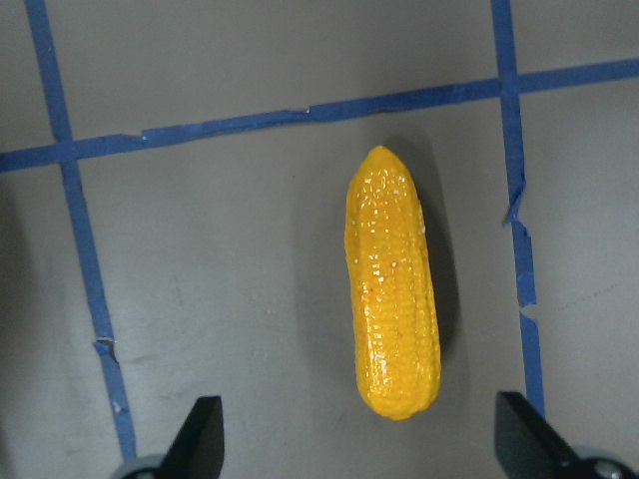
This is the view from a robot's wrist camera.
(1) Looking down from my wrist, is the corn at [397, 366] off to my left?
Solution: no
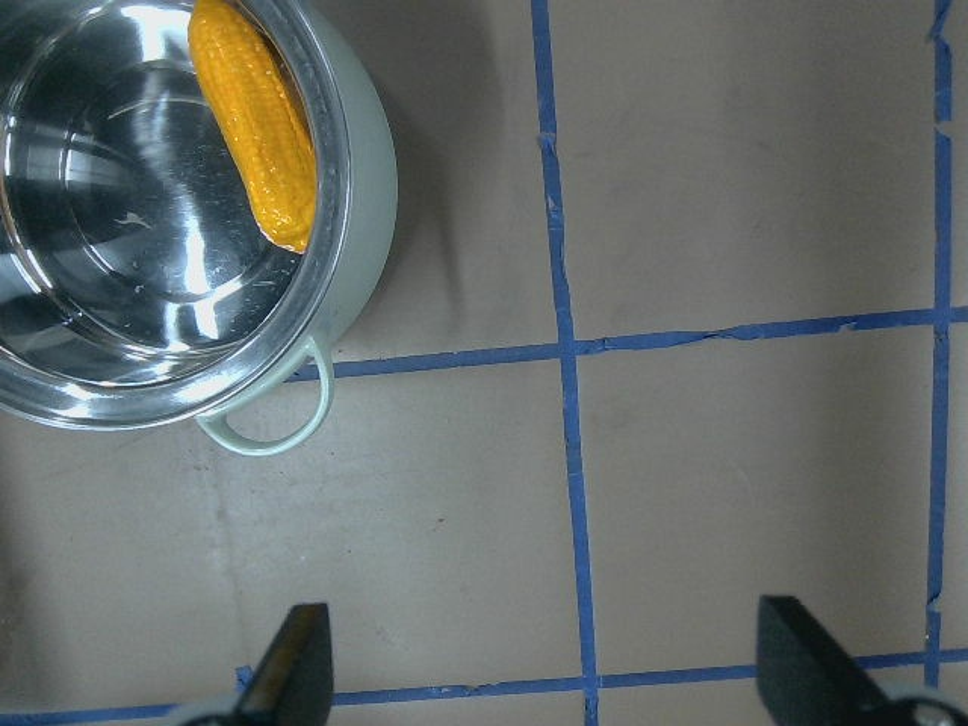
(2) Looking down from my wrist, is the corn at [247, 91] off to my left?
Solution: yes
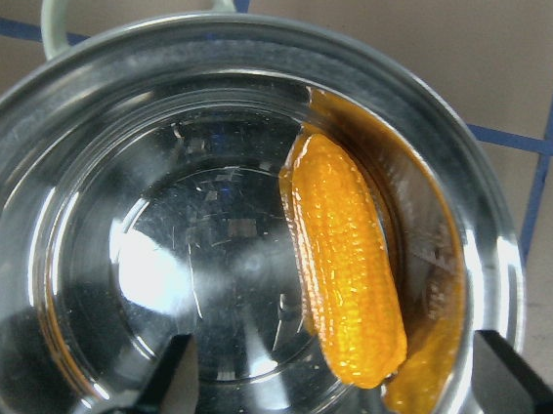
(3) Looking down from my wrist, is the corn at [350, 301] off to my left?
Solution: no
